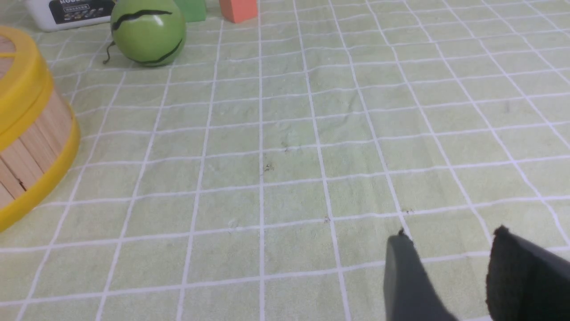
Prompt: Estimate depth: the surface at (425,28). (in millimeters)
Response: 483 mm.

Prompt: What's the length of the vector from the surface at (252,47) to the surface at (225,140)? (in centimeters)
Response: 17 cm.

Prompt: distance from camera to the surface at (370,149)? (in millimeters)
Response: 336 mm.

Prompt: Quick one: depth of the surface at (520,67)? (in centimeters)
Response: 41 cm.

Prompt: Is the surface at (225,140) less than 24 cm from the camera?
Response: No.

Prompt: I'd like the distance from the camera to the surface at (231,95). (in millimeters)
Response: 409 mm.

